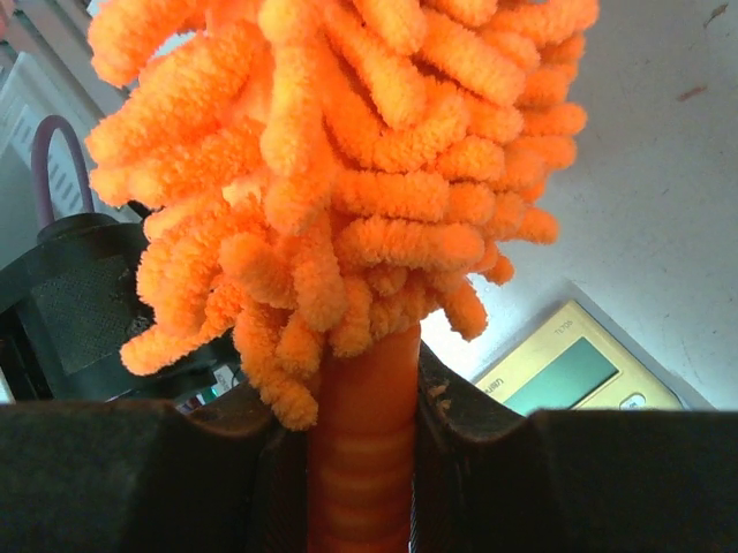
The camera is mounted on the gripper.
Looking at this photo, what's the depth of the point at 348,186?
a. 12.3 cm b. 20.3 cm c. 33.7 cm d. 7.4 cm
Answer: d. 7.4 cm
Looking at this photo, what's the depth of the point at 249,395?
a. 17.0 cm b. 8.8 cm c. 33.1 cm
Answer: b. 8.8 cm
Looking at this photo, what's the depth of the point at 151,394?
a. 10.2 cm b. 5.9 cm c. 17.8 cm
Answer: c. 17.8 cm
